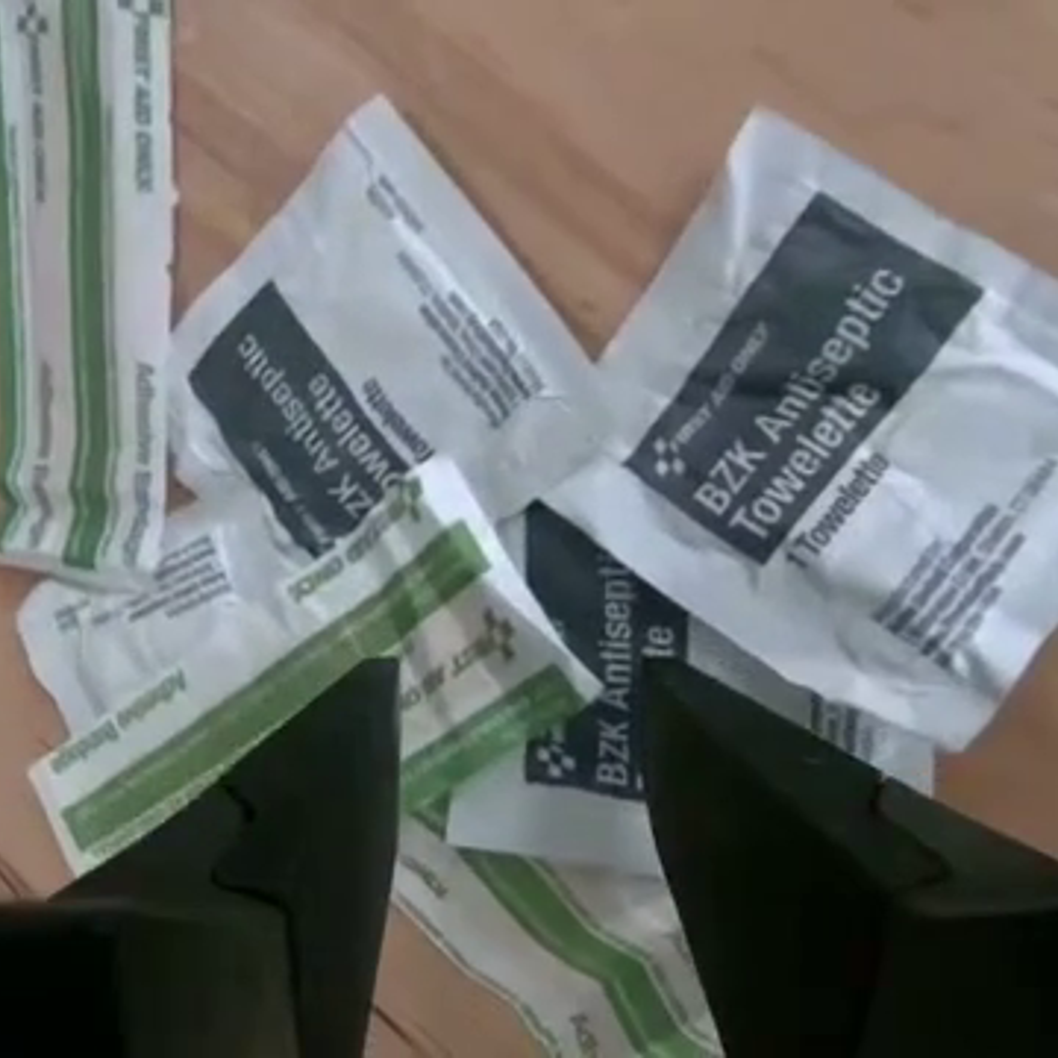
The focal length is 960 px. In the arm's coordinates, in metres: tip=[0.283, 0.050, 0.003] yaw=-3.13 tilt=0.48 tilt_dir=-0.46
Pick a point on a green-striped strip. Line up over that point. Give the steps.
Green-striped strip: at (445, 568)
Going straight down, the gripper lands at: (553, 676)
Gap right in the image ≈ -0.014 m
Gap up in the image ≈ 0.012 m
Image right, in the arm's axes = (cos(yaw), sin(yaw)) = (cos(-3.13), sin(-3.13)) = (-1.000, -0.012)
Image up, in the arm's axes = (-sin(yaw), cos(yaw)) = (0.012, -1.000)
Move = gap right × image right + gap up × image up = -0.014 × (-1.000, -0.012) + 0.012 × (0.012, -1.000) = (0.014, -0.012) m
Goal = tip + move = (0.283, 0.050) + (0.014, -0.012) = (0.297, 0.038) m
Distance to move = √(0.014² + (-0.012)²) = 0.018 m
Already lined up (within 0.02 m)? 0.018 < 0.02, so yes
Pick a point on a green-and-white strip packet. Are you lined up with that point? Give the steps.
Green-and-white strip packet: at (74, 54)
Going straight down, the gripper lands at: (553, 676)
Gap right in the image ≈ -0.070 m
Gap up in the image ≈ 0.081 m
Image right, in the arm's axes = (cos(yaw), sin(yaw)) = (cos(-3.13), sin(-3.13)) = (-1.000, -0.012)
Image up, in the arm's axes = (-sin(yaw), cos(yaw)) = (0.012, -1.000)
Move = gap right × image right + gap up × image up = -0.070 × (-1.000, -0.012) + 0.081 × (0.012, -1.000) = (0.071, -0.080) m
Goal = tip + move = (0.283, 0.050) + (0.071, -0.080) = (0.354, -0.030) m
Distance to move = √(0.071² + (-0.080)²) = 0.107 m
Lined up (within 0.02 m)? 0.107 ≥ 0.02, so no
